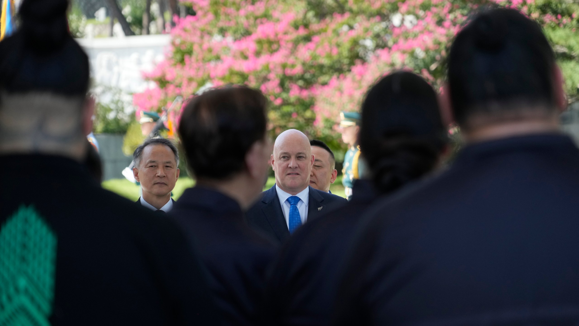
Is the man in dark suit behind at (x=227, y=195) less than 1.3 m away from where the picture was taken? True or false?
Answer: false
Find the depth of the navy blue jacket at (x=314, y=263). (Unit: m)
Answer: 2.104
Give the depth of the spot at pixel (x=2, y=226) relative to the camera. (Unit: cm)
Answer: 184.9
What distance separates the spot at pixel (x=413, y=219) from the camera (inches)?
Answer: 68.8
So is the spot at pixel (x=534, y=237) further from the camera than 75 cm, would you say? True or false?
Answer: true
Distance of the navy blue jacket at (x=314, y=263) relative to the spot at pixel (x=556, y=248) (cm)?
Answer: 59.5
